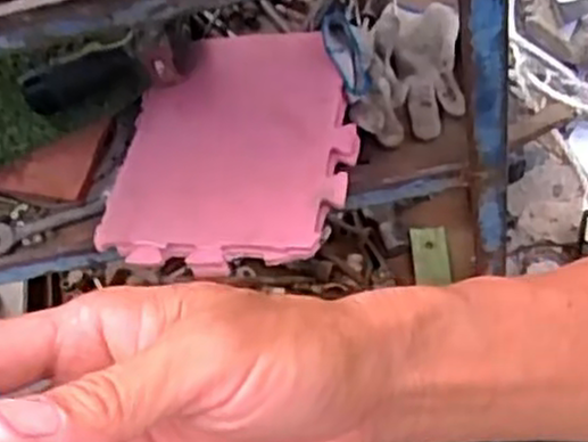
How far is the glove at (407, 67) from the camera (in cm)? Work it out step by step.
Endpoints: (393, 3), (393, 148)
Real size: about 15.1 cm
Apparent size = 148 - 3 = 145 px
Focal length: about 840 px
Distance = focal length * real size / apparent size = 840 * 15.1 / 145 = 87.5 cm
